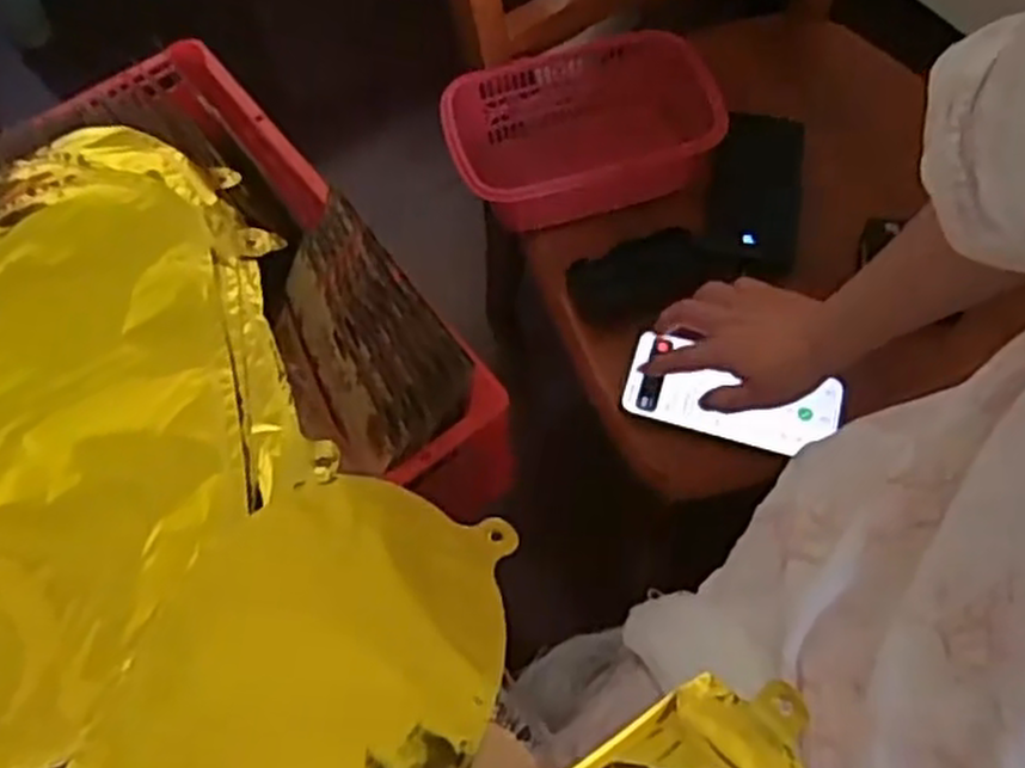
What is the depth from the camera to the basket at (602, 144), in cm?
80.4
